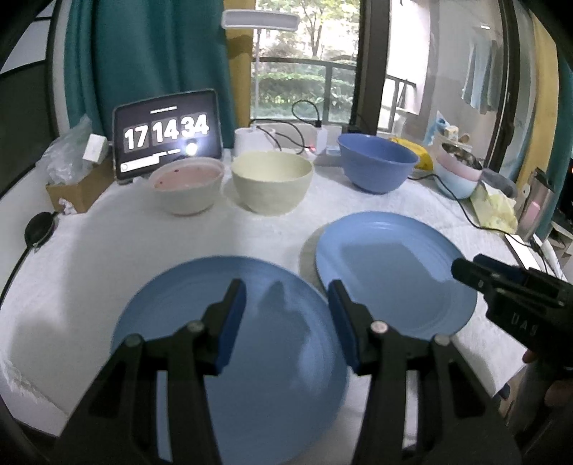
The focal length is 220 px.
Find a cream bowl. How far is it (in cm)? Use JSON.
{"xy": [270, 186], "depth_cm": 26.3}
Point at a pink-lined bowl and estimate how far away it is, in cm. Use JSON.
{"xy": [186, 189], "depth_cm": 25.5}
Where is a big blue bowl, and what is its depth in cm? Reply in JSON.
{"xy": [376, 162], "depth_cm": 31.4}
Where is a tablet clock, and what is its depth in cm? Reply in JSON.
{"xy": [167, 137], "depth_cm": 38.7}
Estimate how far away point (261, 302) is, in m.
0.194
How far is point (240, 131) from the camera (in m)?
0.444
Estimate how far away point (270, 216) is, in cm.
31.3
